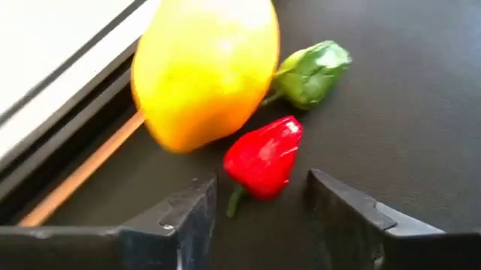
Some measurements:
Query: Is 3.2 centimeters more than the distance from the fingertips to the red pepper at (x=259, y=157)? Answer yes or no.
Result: yes
